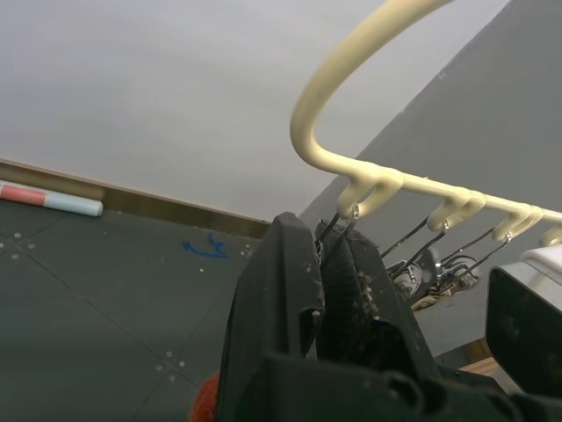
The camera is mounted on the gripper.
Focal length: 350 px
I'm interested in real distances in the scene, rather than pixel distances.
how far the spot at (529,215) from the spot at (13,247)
That's roughly 35.0 inches.

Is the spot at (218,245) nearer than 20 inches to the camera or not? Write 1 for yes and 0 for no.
0

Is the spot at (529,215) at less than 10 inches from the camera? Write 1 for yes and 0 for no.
1

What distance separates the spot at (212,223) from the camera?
I'd say 40.8 inches.

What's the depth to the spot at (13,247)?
I'd estimate 28.4 inches.

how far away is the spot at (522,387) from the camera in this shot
It's 4.3 inches away.

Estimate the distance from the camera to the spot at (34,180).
The depth is 30.9 inches.

